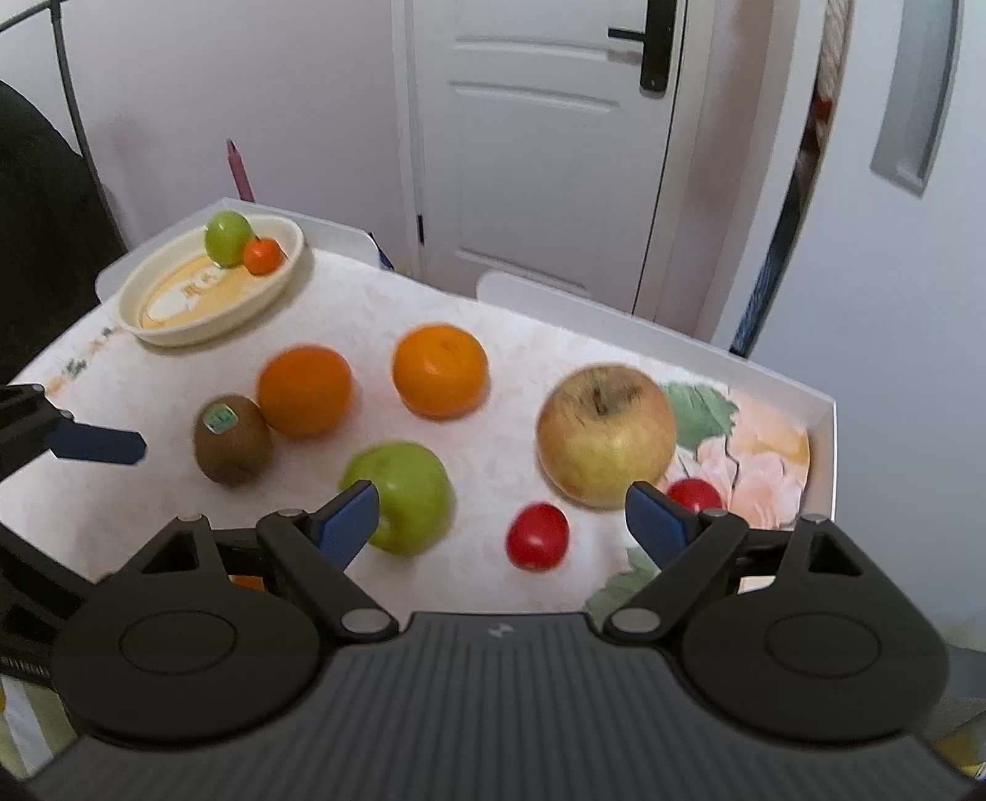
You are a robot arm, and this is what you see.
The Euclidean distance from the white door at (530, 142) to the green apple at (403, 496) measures 1.167 m.
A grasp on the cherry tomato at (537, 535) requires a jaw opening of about 0.030 m.
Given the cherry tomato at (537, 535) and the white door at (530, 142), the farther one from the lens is the white door.
